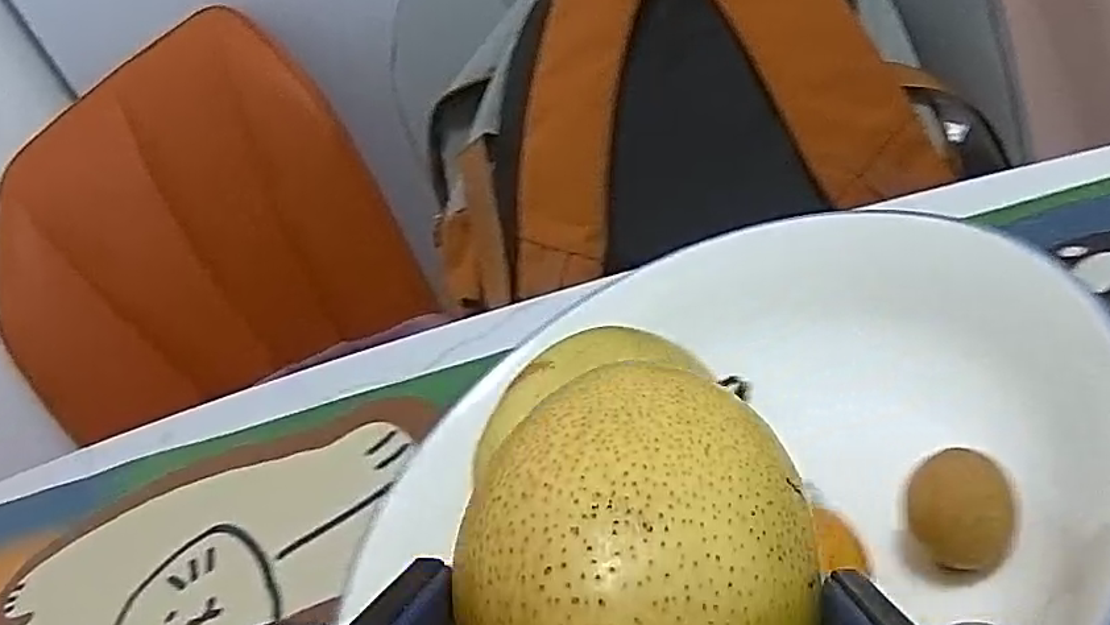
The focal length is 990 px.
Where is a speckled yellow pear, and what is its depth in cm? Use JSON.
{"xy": [638, 543], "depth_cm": 11.9}
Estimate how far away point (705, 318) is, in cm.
29.4
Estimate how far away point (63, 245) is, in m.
0.96
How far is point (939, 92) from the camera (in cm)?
54.8
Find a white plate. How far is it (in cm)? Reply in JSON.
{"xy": [887, 340], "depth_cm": 26.3}
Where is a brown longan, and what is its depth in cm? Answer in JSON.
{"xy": [960, 501], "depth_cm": 20.1}
